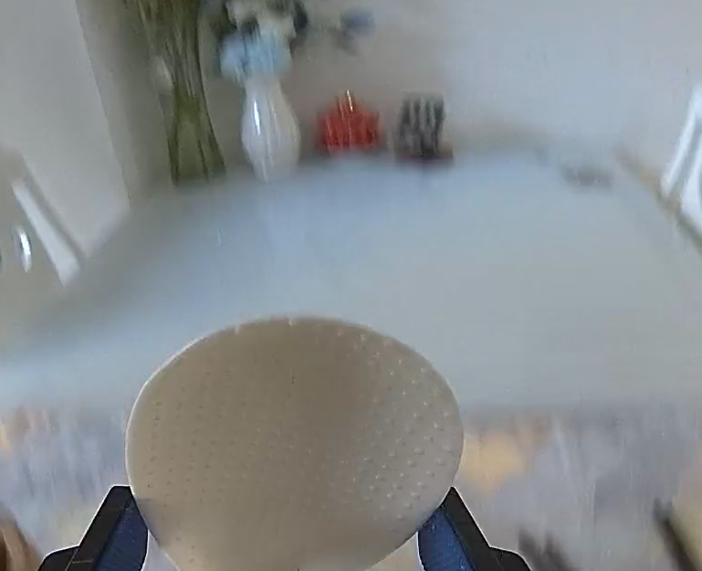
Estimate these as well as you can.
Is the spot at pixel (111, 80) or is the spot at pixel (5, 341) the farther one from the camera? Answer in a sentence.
The spot at pixel (111, 80) is deeper.
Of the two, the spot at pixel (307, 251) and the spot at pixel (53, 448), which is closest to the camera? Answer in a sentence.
The spot at pixel (53, 448) is closer to the camera.
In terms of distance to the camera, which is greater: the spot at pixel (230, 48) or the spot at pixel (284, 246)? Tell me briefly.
The spot at pixel (230, 48), by depth.
